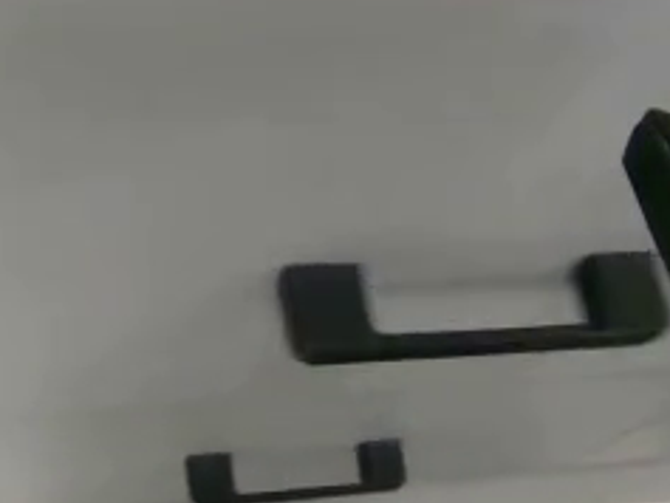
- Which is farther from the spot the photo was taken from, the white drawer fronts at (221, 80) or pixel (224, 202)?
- Pixel (224, 202).
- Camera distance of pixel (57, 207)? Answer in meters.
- 0.21 meters.
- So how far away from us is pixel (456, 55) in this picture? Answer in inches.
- 7 inches.
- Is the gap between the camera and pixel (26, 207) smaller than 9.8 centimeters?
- No.
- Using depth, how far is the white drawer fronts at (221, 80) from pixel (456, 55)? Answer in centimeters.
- 5 centimeters.
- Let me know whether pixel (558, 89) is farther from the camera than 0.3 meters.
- No.
